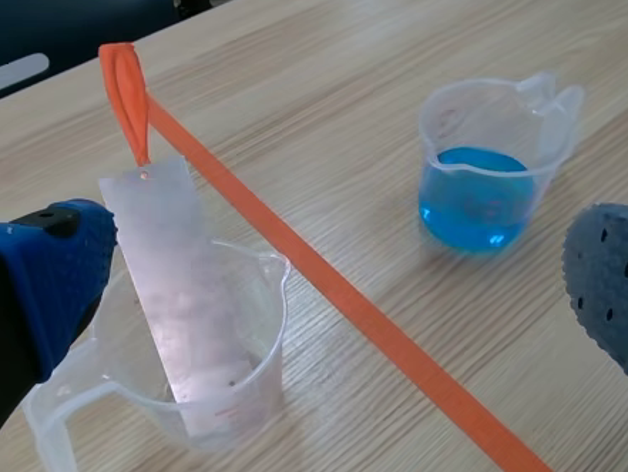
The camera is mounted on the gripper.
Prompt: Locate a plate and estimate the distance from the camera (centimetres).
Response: column 182, row 295, 27.7 centimetres

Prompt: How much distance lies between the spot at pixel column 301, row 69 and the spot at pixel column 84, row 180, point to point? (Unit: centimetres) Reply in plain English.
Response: 23.3 centimetres or so.

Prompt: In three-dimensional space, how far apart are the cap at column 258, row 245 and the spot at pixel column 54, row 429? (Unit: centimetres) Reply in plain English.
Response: This photo doesn't show any cap.

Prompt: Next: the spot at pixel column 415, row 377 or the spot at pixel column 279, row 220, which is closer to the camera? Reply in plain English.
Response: It's the spot at pixel column 415, row 377.

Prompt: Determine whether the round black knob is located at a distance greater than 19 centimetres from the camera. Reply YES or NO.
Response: I can't answer that: there isn't a round black knob in the photo.

